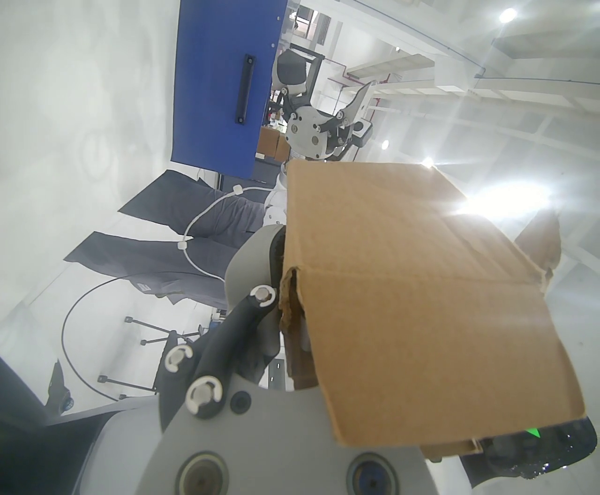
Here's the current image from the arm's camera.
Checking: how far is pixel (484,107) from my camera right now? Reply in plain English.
The depth of pixel (484,107) is 4507 millimetres.

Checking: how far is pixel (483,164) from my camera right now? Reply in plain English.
The depth of pixel (483,164) is 4496 millimetres.

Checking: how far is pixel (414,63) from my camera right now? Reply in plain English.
The depth of pixel (414,63) is 5229 millimetres.

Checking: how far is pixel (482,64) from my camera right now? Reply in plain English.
The depth of pixel (482,64) is 4253 millimetres.

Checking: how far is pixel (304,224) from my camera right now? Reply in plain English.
The depth of pixel (304,224) is 91 millimetres.

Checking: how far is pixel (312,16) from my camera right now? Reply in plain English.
The depth of pixel (312,16) is 5224 millimetres.

